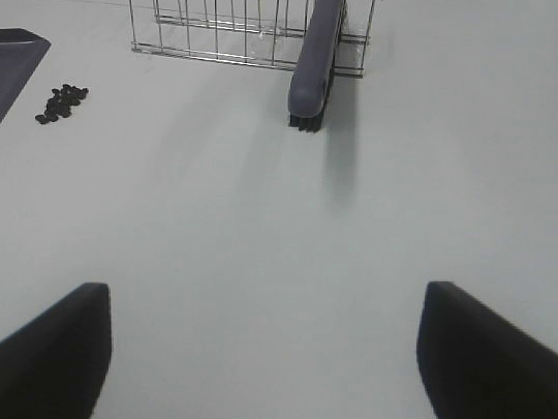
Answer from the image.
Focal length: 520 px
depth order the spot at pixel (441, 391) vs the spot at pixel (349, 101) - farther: spot at pixel (349, 101)
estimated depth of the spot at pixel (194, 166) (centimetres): 51.8
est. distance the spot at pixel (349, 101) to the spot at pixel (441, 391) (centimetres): 51.5
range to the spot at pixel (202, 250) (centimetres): 44.8
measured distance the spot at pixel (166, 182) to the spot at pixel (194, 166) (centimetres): 3.4
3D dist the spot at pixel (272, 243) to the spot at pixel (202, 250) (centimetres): 6.1
